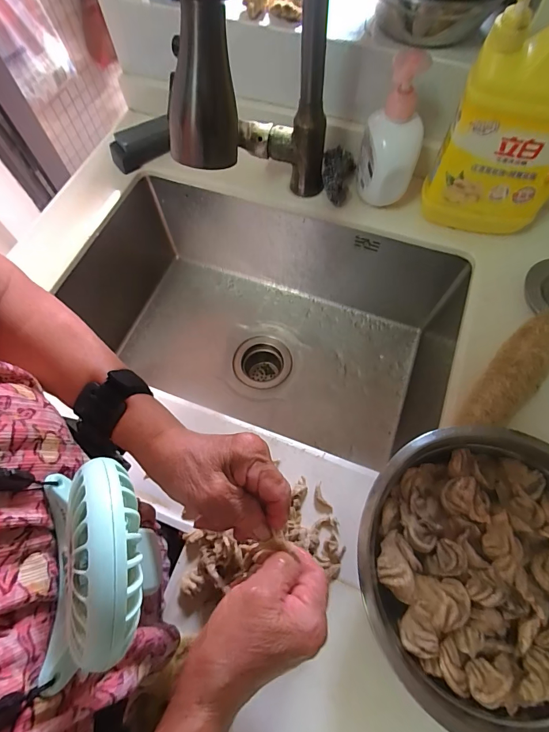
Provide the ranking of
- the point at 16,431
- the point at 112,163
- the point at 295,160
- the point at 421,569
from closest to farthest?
the point at 16,431
the point at 421,569
the point at 295,160
the point at 112,163

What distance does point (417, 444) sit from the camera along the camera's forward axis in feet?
1.121

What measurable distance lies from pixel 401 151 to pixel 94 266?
1.752ft

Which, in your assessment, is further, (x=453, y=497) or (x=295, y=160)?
(x=295, y=160)

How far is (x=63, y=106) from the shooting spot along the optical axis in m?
1.383

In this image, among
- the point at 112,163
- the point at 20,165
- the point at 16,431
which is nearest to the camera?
the point at 16,431

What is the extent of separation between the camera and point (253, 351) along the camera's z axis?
0.720 metres

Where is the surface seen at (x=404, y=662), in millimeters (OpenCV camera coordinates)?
(100, 229, 286)

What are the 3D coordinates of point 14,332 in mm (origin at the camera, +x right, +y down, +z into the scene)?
(-187, -25, 264)

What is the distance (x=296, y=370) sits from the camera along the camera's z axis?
69.0cm

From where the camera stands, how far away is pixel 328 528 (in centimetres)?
37.3

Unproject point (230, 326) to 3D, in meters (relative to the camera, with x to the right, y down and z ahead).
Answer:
(-0.086, -0.077, 0.723)

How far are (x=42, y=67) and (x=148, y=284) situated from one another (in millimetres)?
1050

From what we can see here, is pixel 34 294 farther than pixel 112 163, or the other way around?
pixel 112 163

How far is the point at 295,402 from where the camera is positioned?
65.9cm

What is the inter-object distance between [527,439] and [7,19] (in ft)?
5.519

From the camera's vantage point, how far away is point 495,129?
39.3 centimetres

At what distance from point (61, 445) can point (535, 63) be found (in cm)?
51.2

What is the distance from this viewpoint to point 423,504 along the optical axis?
1.114 ft

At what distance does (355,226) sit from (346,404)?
0.290 meters

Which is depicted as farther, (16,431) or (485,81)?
(485,81)

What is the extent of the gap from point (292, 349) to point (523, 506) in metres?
0.448

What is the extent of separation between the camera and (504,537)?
329mm
